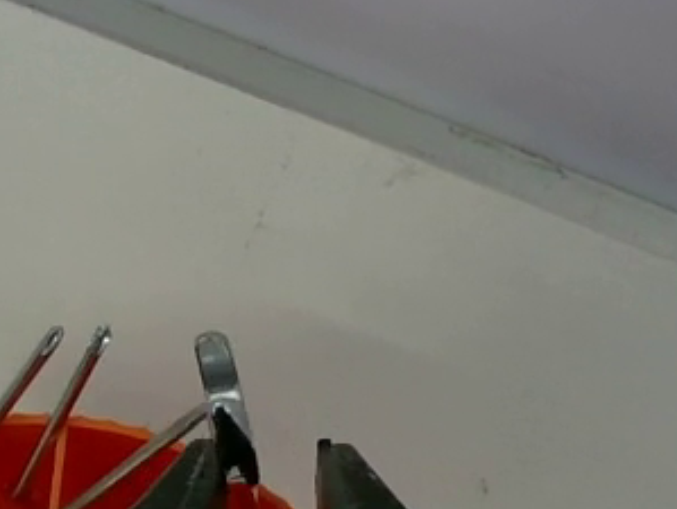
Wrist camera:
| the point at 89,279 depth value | 26.3 cm |
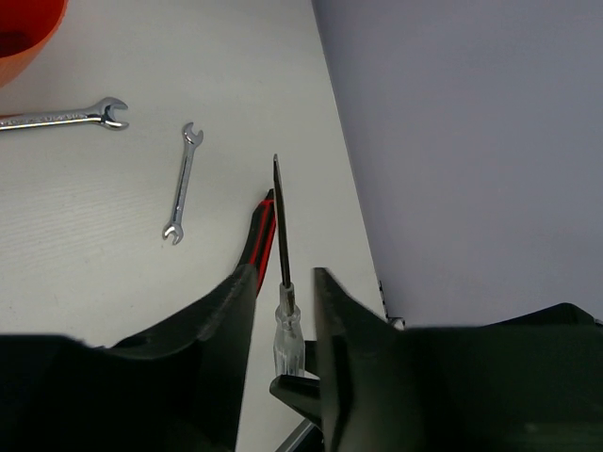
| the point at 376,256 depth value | 73.7 cm |
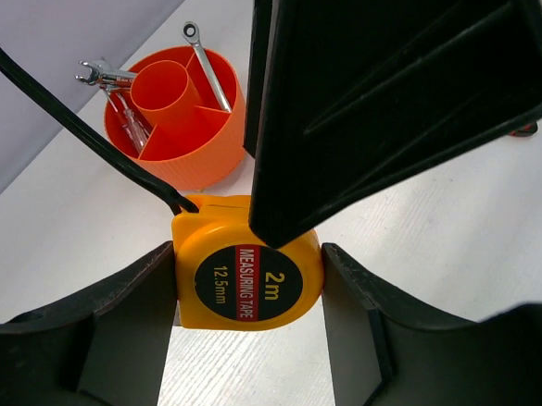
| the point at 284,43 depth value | 7.6 cm |
